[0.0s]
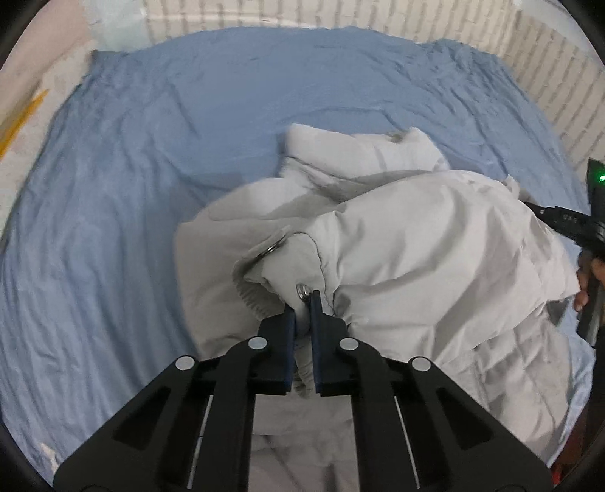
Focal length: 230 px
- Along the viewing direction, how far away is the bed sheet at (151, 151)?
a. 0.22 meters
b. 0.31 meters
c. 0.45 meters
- b
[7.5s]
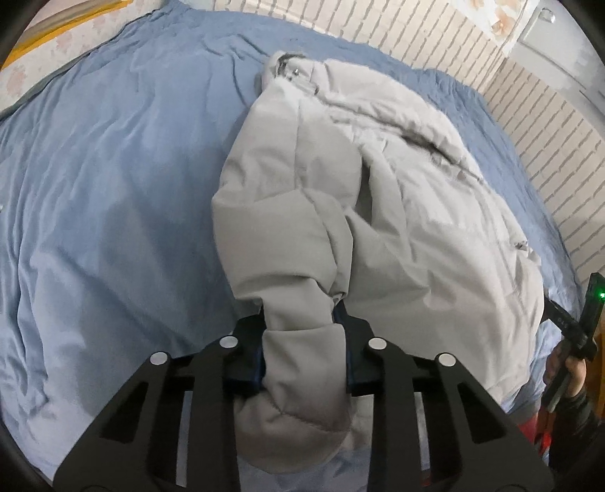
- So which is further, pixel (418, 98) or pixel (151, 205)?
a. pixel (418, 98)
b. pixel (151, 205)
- a
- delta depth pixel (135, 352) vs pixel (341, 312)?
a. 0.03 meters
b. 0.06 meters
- a
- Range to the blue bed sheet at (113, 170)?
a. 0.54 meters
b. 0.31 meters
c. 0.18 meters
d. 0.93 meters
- c
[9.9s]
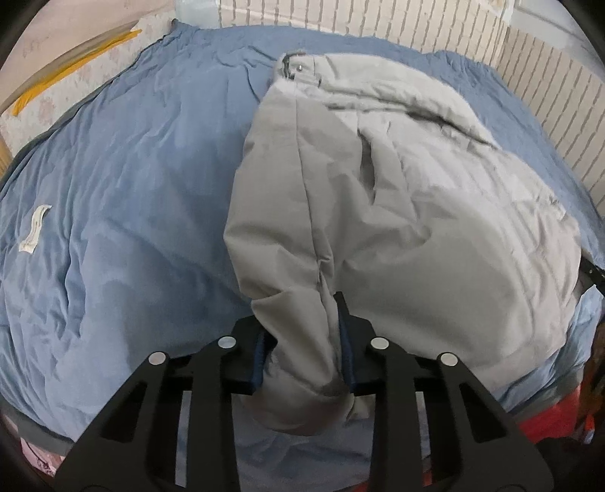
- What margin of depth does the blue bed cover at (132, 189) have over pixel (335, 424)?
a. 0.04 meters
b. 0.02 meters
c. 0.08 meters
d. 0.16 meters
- d
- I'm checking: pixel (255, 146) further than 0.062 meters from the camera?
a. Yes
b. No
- a
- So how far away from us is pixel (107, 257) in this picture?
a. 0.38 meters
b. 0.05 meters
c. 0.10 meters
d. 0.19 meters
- d
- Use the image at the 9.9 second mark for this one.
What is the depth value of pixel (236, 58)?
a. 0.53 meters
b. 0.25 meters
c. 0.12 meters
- a
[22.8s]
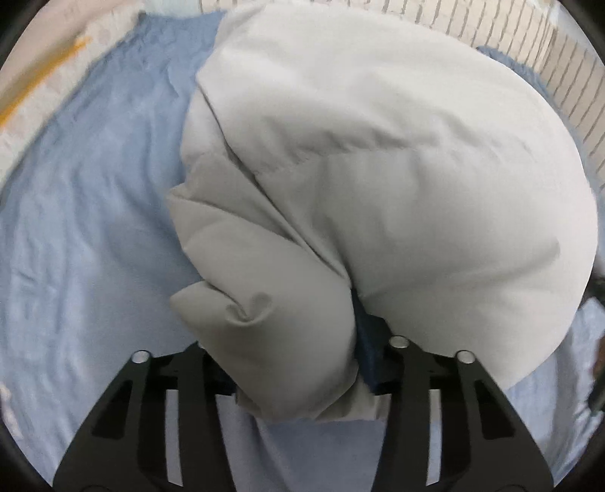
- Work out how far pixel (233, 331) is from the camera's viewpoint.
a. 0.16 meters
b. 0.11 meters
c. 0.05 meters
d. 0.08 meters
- d
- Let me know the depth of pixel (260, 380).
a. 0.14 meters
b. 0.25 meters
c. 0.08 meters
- c
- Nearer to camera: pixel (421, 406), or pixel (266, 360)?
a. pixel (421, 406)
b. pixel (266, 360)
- a
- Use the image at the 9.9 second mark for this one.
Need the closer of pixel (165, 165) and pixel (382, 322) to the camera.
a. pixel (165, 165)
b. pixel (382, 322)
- b
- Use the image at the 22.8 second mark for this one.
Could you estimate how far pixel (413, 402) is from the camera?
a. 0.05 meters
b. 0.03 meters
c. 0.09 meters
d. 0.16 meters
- a
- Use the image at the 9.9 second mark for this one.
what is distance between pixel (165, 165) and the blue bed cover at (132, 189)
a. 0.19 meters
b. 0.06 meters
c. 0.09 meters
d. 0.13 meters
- b
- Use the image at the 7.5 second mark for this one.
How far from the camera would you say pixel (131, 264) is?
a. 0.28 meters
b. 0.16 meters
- b
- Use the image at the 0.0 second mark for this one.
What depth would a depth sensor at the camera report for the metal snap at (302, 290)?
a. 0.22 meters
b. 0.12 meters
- b
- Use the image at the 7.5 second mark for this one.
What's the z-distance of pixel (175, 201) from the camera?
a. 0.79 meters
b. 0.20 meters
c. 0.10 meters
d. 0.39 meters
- b
